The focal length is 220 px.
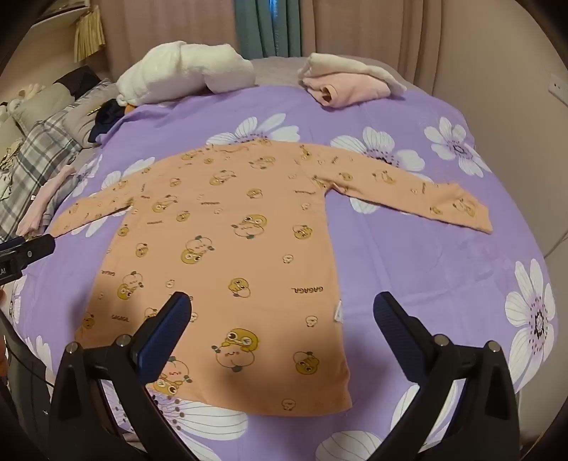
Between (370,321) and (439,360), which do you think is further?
(370,321)

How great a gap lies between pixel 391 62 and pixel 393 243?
1.337m

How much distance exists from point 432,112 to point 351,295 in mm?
628

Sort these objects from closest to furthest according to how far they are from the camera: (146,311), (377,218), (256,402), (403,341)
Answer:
(403,341)
(256,402)
(146,311)
(377,218)

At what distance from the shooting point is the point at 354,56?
0.934 m

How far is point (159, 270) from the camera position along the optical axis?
0.257 metres

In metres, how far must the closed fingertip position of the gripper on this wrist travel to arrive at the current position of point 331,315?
0.113

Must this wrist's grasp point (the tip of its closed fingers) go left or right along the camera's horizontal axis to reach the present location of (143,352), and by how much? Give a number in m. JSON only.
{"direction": "left", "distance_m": 0.053}

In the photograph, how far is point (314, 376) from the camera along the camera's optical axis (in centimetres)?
17.7

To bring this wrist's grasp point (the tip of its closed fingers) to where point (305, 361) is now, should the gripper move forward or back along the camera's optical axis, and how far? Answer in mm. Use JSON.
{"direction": "forward", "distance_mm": 59}

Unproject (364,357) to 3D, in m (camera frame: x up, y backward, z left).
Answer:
(-0.129, -0.186, -0.081)

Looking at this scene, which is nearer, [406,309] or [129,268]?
[406,309]

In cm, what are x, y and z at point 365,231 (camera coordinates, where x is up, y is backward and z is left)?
(0.0, -28.6, -11.1)

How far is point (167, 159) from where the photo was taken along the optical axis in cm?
43.7

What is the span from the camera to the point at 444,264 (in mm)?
243

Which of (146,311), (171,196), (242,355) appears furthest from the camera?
(171,196)

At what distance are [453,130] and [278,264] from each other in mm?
661

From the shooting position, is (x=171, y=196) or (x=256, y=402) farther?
(x=171, y=196)

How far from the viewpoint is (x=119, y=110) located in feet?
1.799

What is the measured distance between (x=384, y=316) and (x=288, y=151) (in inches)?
14.77

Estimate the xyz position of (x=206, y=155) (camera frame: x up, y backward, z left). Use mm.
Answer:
(165, -429, 169)

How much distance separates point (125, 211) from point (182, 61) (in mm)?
441

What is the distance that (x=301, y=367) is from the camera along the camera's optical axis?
7.26 inches

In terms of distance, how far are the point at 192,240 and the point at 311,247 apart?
16.4 centimetres

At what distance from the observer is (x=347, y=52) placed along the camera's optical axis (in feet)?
3.018

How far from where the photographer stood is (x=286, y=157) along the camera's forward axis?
397mm

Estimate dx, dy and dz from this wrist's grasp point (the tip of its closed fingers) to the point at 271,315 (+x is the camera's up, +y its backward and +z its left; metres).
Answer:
(-0.053, -0.093, 0.015)
